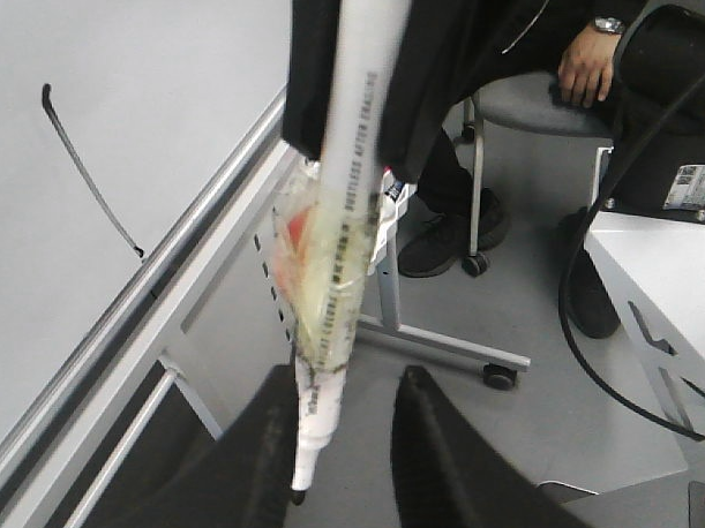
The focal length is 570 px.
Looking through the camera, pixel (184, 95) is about thirty-nine centimetres away.
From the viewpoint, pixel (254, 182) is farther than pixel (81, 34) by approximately twenty-two centimetres.
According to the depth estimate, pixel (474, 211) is one hundred thirty-two centimetres from the camera.
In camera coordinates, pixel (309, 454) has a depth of fifteen centimetres.
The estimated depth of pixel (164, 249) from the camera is forty-one centimetres.
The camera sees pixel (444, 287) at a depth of one hundred thirty-seven centimetres.
